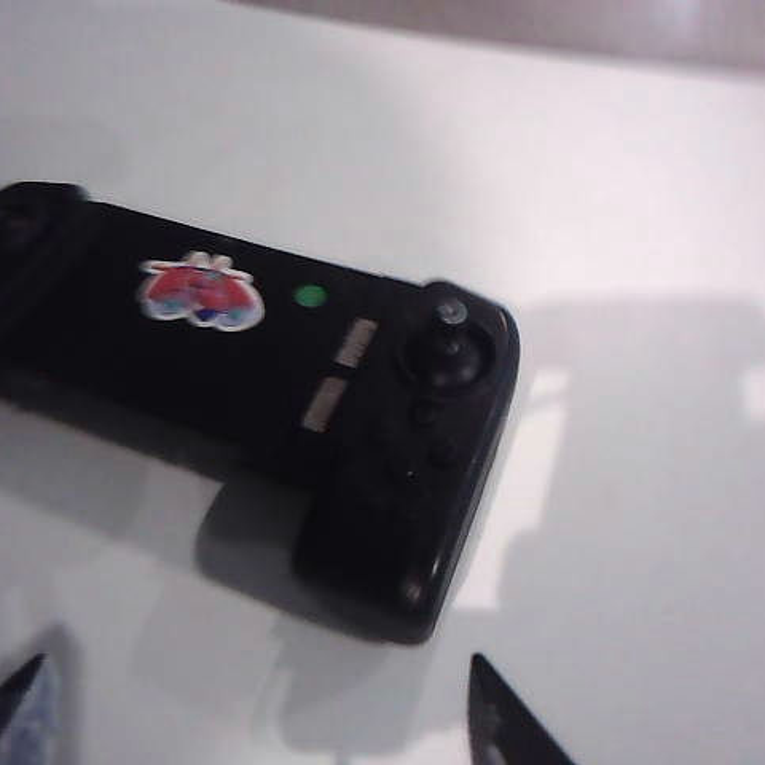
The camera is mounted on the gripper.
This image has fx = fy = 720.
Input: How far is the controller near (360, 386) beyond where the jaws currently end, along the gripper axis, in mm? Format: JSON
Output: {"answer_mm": 125}
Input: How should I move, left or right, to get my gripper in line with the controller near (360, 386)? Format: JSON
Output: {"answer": "right"}
